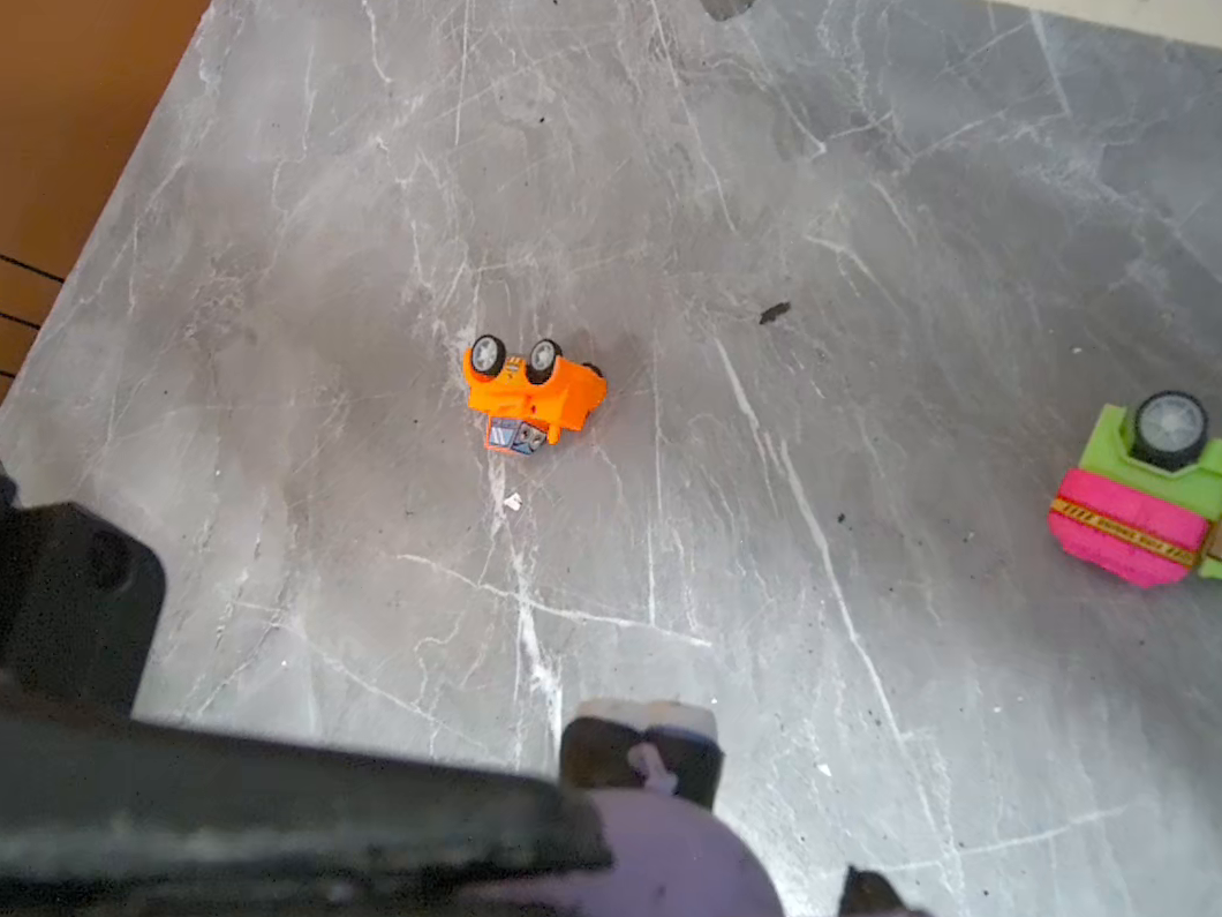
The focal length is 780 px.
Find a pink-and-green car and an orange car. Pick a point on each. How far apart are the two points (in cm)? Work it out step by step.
Pink-and-green car: pixel (1173, 503), depth: about 16.4 cm
Orange car: pixel (535, 397), depth: about 25.5 cm
Difference in the image plane: about 15.2 cm
Depth difference = 25.5 - 16.4 = 9.1 cm
Straight-line distance = sqrt(difference in the image plane^2 + depth difference^2) = sqrt(15.2^2 + 9.1^2) = 17.7 cm
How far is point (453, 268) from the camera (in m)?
0.322
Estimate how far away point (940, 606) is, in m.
0.204
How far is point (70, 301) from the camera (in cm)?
48.3
